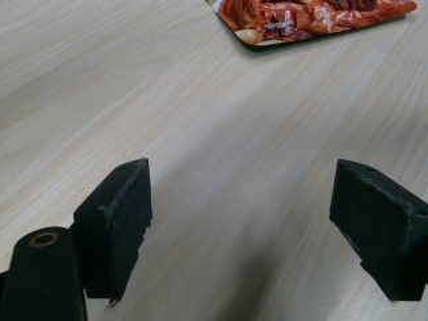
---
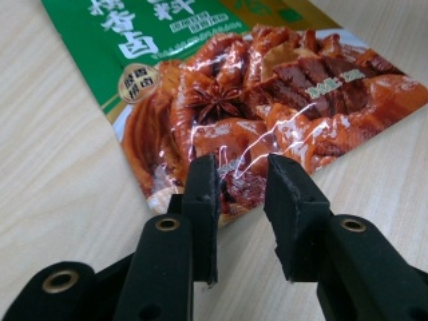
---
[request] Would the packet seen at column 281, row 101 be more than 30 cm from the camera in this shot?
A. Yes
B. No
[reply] B.
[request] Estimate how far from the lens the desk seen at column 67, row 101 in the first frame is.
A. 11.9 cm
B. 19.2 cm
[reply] B.
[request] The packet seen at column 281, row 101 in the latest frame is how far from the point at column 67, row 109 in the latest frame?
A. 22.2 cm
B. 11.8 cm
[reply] B.
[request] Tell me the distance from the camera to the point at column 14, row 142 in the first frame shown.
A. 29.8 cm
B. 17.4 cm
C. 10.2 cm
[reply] B.
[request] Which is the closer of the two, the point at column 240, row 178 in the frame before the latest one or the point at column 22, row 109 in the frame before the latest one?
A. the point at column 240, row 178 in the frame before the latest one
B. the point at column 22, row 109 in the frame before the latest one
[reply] A.
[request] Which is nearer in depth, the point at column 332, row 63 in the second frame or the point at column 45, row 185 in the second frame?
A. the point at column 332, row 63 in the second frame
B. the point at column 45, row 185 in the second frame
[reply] B.
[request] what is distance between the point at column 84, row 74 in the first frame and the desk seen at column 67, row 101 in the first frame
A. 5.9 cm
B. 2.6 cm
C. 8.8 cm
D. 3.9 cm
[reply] B.
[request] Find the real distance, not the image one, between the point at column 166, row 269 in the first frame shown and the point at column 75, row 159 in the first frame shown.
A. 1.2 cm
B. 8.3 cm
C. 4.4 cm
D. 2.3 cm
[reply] B.
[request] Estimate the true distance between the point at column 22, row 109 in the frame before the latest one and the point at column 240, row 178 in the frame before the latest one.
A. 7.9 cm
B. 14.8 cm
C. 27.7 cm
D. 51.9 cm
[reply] B.
